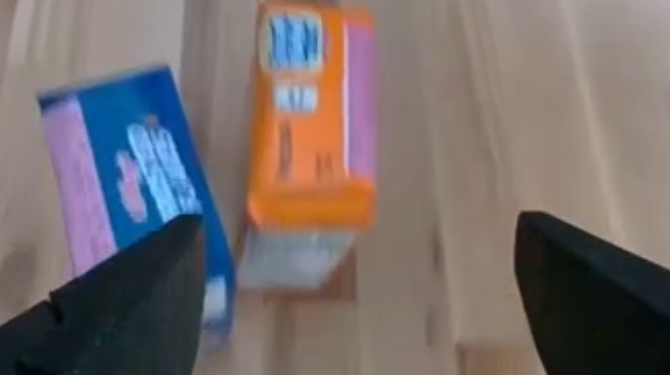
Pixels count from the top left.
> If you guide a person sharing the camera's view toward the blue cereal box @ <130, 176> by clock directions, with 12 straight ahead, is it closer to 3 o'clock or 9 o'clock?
9 o'clock
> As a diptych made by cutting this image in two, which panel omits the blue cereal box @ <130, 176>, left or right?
Right
